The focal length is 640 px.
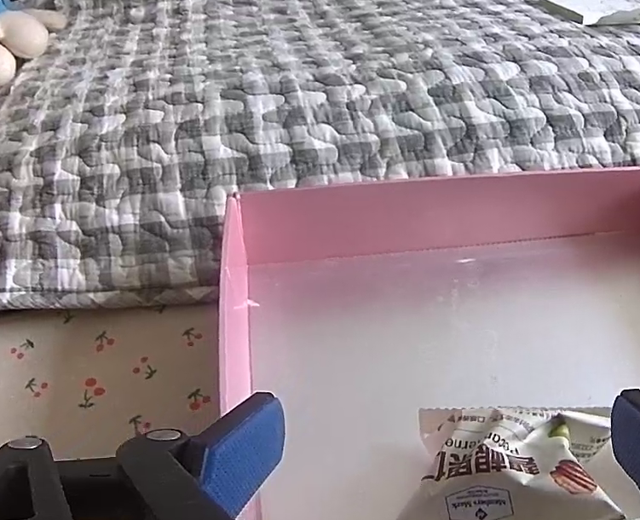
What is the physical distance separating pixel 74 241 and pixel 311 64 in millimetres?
198

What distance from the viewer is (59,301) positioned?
31.5 centimetres

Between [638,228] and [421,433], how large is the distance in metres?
0.205

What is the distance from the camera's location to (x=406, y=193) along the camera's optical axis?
317 millimetres

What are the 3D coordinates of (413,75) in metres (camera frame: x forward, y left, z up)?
(0.384, -0.056, 0.115)

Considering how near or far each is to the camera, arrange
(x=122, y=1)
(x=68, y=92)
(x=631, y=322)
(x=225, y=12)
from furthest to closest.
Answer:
(x=122, y=1) → (x=225, y=12) → (x=68, y=92) → (x=631, y=322)

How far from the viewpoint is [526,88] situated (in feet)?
1.211

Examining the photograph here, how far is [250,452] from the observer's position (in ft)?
0.397

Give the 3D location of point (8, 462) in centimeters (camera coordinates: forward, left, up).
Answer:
(9.0, 5.1, -3.2)

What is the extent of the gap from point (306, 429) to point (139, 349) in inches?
4.13

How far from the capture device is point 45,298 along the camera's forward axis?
1.029 ft

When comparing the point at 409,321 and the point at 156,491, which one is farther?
the point at 409,321

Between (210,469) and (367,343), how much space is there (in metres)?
0.190

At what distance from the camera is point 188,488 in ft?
0.283

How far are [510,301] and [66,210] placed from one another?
0.245 meters

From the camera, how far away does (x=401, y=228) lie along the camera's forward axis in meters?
0.329

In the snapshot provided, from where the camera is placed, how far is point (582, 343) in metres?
0.282

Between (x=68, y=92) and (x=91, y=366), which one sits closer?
(x=91, y=366)

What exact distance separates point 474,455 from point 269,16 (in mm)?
463

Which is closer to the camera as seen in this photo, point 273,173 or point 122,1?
point 273,173

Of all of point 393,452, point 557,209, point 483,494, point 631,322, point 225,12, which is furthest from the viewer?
point 225,12

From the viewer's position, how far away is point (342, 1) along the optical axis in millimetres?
555

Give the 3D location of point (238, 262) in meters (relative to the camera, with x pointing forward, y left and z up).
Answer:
(0.305, 0.040, -0.002)
